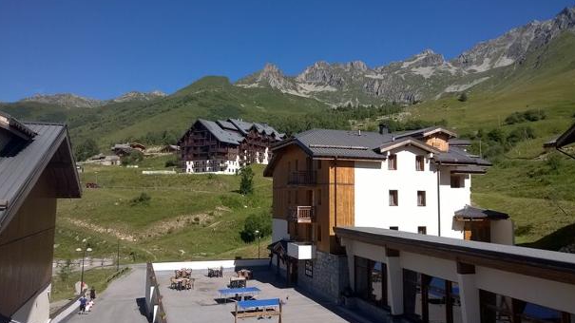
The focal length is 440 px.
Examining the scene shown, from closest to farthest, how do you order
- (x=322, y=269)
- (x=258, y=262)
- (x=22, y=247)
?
1. (x=22, y=247)
2. (x=322, y=269)
3. (x=258, y=262)

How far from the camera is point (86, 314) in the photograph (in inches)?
978

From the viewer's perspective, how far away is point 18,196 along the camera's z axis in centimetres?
732

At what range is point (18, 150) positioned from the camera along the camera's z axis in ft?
29.7

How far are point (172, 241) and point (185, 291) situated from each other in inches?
1013

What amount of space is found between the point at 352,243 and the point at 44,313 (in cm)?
1498

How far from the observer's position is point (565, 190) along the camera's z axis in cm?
4228

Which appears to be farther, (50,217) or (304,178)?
(304,178)

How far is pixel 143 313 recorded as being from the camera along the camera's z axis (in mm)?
25409

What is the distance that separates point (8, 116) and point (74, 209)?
2467 inches

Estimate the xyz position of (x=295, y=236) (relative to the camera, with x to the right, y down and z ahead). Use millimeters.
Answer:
(533, 5246, 30942)

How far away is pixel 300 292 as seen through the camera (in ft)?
93.3

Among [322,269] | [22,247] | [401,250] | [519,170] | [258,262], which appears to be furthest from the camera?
[519,170]

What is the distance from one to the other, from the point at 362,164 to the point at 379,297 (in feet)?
25.5

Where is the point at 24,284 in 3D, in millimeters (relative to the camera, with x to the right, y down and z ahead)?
(-7502, 3508, 12459)

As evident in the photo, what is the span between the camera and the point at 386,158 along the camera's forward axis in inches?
1068

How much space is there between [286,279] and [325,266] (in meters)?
6.62

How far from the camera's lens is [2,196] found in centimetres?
715

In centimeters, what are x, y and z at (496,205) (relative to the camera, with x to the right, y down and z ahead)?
(1996, 422, 4223)

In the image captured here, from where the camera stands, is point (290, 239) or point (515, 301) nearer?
point (515, 301)

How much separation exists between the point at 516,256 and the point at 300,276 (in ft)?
62.9

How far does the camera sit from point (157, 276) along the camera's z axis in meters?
35.3

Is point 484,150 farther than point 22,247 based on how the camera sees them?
Yes
